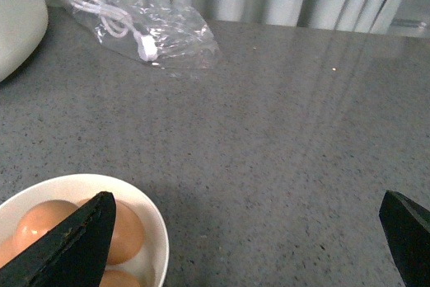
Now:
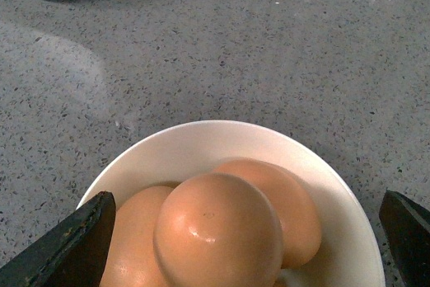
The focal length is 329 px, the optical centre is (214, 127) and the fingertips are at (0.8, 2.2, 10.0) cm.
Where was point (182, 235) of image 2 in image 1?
[26, 237]
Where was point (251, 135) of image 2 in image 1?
[92, 182]
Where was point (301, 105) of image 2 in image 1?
[139, 158]
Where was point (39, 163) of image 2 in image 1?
out of view
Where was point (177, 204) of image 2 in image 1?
[23, 223]
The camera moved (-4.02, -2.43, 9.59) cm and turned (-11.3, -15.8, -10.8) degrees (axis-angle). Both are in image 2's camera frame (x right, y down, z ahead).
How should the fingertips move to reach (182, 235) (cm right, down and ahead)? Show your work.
Match in image 1: (26, 237)
Lens distortion: small
With the camera's turn undone = (26, 237) rotated by (11.3, 15.8, 10.8) degrees = (127, 137)
Parallax in y = 137 - 235 = -98 px
Pixels from centre = 137 - 127 = 10 px
Depth = (focal length * move down - pixels from centre * move ahead) / parallax = (329 * (-2.43) - 10 * 9.59) / (-98) = (-799.47 - 95.9) / (-98) = -895.37 / (-98) = 9.1 cm
Right of the camera = (x - centre x) * depth / focal length = (182 - 214) * 9.1 / 329 = -0.9 cm
Down from the camera = (y - centre y) * depth / focal length = (235 - 127) * 9.1 / 329 = 3.0 cm
From the fingertips = (right, down, depth) - fingertips = (-0.9, 3.0, 9.1) - (0.8, 2.2, 10.0) = (-1.7, 0.8, -0.9) cm
Between the fingers? yes
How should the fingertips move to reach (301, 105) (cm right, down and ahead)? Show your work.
Match in image 1: (139, 158)
Lens distortion: small
With the camera's turn undone = (139, 158) rotated by (11.3, 15.8, 10.8) degrees = (232, 87)
Parallax in x = 232 - 301 = -69 px
Pixels from centre = 232 - 214 = 18 px
Depth = (focal length * move right - pixels from centre * move ahead) / parallax = (329 * (-4.02) - 18 * 9.59) / (-69) = (-1322.58 - 172.62) / (-69) = -1495.2 / (-69) = 21.7 cm
Right of the camera = (x - centre x) * depth / focal length = (301 - 214) * 21.7 / 329 = 5.7 cm
Down from the camera = (y - centre y) * depth / focal length = (105 - 127) * 21.7 / 329 = -1.5 cm
From the fingertips = (right, down, depth) - fingertips = (5.7, -1.5, 21.7) - (0.8, 2.2, 10.0) = (4.9, -3.7, 11.7) cm
Between the fingers? no
